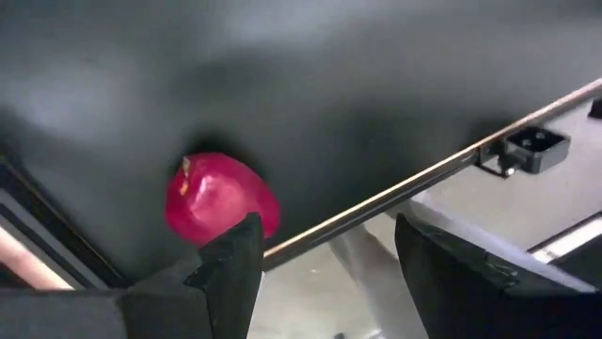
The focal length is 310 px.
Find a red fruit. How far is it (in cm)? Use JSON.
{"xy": [218, 191], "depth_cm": 20.5}
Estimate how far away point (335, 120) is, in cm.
27.1
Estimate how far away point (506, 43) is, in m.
0.29
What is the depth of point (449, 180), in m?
0.34
